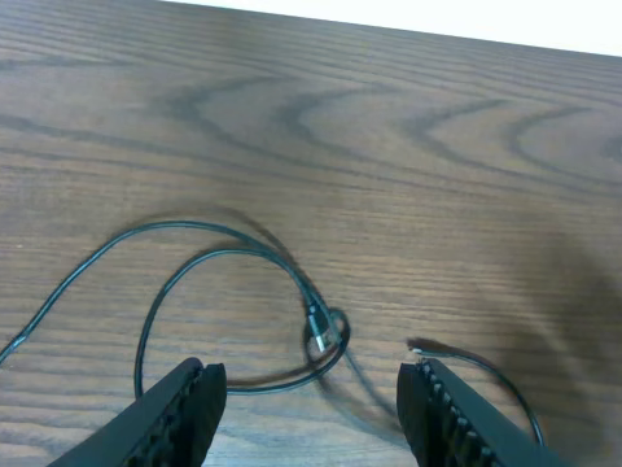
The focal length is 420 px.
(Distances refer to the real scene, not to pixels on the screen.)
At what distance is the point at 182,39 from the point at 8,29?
0.133 m

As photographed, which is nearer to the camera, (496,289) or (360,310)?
(360,310)

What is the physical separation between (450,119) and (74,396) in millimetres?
366

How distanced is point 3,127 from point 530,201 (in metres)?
0.431

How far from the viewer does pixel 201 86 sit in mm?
346

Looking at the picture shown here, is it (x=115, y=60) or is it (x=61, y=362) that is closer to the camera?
(x=61, y=362)

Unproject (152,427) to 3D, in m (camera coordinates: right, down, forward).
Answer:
(-0.026, 0.032, 0.069)

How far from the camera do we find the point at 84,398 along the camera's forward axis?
0.279 meters

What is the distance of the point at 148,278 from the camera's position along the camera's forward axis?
0.304m

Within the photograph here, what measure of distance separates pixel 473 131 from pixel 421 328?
0.603 ft

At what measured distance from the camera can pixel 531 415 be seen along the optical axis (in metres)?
0.325

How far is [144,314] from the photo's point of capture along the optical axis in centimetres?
29.8

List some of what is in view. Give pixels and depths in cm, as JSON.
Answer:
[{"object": "small knot", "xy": [325, 336], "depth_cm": 31.4}]

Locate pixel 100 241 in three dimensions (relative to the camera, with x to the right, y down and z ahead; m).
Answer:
(-0.152, 0.006, 0.304)

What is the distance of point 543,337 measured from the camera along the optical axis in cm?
34.2

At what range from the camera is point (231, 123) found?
0.342 metres

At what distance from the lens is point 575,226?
372 millimetres

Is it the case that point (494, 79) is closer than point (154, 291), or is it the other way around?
point (154, 291)
